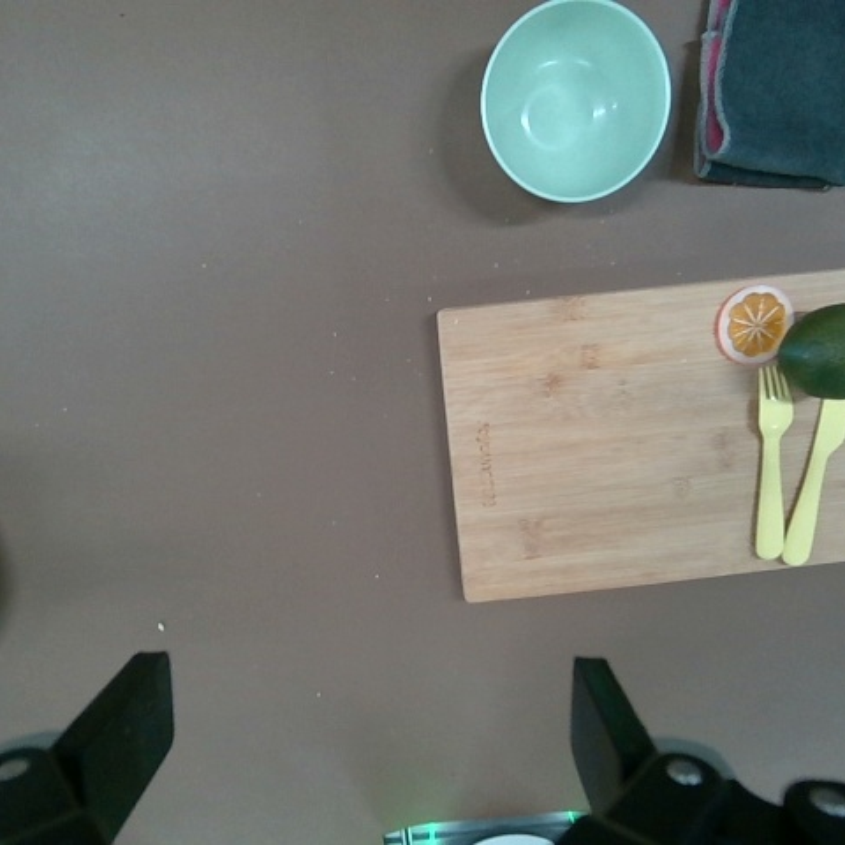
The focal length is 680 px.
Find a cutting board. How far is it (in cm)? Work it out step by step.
Position in the image: (604, 435)
Opposite edges: (656, 289), (686, 578)
Size in the image = sqrt((686 - 656)**2 + (578 - 289)**2) = 291 px
Physical size ~ 23.6 cm
Distance from the camera = focal length * physical size / size in the image = 680 * 23.6 / 291 = 55.1 cm
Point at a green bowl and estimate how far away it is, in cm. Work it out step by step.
Position in the image: (578, 74)
Opposite edges: (481, 101), (669, 101)
Size in the image = 669 - 481 = 188 px
Physical size ~ 11.9 cm
Distance from the camera = focal length * physical size / size in the image = 680 * 11.9 / 188 = 43.0 cm
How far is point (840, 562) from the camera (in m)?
0.566
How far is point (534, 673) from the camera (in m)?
0.588
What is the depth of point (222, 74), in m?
0.466
